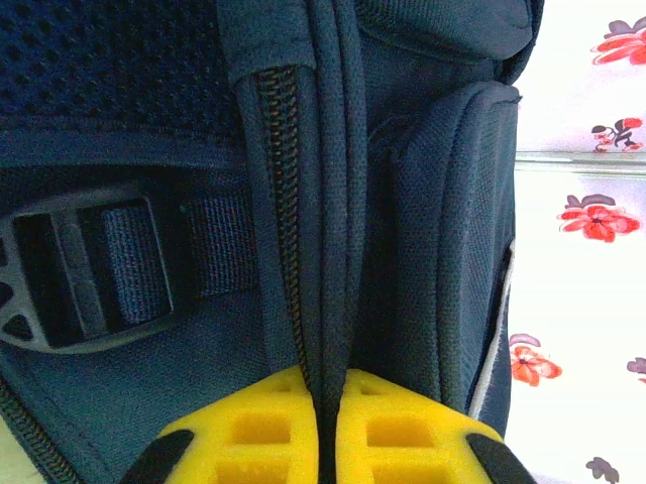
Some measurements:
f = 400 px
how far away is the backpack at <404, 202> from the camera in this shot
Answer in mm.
88 millimetres or so.
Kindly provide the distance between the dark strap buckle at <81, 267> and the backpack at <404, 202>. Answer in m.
Estimated: 0.069 metres.
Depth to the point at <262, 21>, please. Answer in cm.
Around 7.2 centimetres.
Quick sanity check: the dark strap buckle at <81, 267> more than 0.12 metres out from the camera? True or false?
false
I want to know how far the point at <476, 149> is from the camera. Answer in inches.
Around 3.5 inches.
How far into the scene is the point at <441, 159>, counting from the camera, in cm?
The camera is 8.5 centimetres from the point at <441, 159>.
